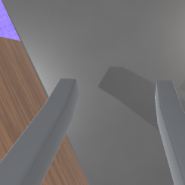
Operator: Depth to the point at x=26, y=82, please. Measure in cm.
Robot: 80.4 cm
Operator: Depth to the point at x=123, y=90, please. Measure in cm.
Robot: 14.7 cm
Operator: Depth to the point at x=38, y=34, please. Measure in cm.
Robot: 15.4 cm
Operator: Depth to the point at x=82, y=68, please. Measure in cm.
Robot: 15.1 cm
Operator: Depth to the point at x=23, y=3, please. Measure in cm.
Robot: 15.4 cm
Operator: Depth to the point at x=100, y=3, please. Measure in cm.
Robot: 14.2 cm
